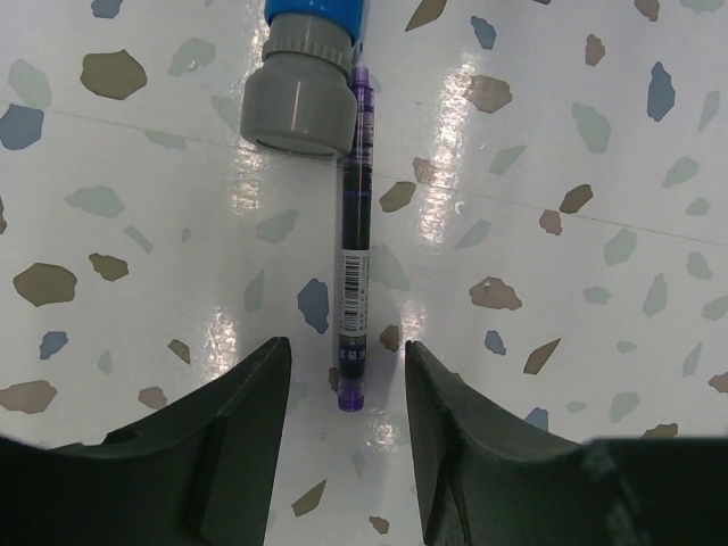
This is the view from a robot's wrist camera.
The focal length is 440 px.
Query: Need to know if point (420, 377) is further from the camera than point (383, 55).
[A] Yes
[B] No
Result: B
Query: Tell me which of point (385, 122) and point (338, 519) is more distant from the lens.
[A] point (385, 122)
[B] point (338, 519)
Result: B
Query: Where along the depth axis is point (420, 396), counting from the camera?
[A] 0.025 m
[B] 0.104 m
[C] 0.051 m
Result: B
